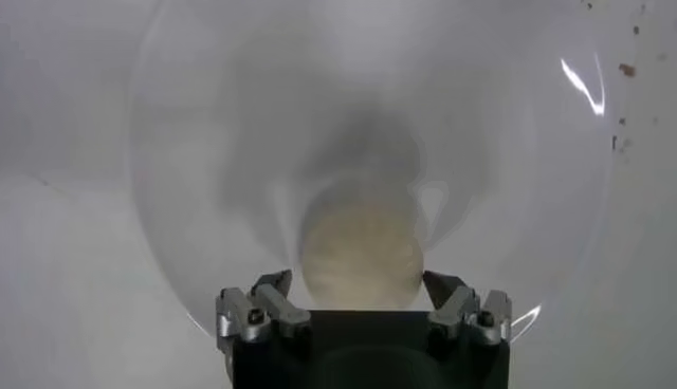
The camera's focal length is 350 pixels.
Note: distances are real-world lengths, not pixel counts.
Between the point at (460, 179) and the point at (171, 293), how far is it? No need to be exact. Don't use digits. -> Two hundred twelve millimetres
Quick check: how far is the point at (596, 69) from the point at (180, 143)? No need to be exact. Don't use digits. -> Two hundred ninety-eight millimetres
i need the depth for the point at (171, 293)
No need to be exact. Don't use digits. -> Two hundred twenty-seven millimetres
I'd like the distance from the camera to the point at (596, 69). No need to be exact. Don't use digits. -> Two hundred fifty-nine millimetres
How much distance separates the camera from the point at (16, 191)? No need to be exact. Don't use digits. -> Two hundred eleven millimetres
